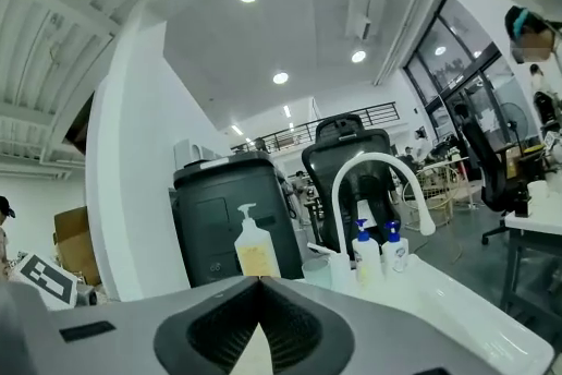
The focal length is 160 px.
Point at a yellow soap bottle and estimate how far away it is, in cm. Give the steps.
Pixel: (256, 244)
Opposite edges: (234, 247), (270, 238)
Span in the image = sqrt((270 - 234)^2 + (247 - 238)^2) = 37 px
True span: about 10.1 cm
Distance = focal length * true span / span in the image = 160 * 10.1 / 37 = 43.7 cm
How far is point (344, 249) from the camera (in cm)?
39.4
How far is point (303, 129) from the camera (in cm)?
597.4
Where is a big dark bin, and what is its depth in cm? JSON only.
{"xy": [227, 213], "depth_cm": 72.9}
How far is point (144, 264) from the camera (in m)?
0.493
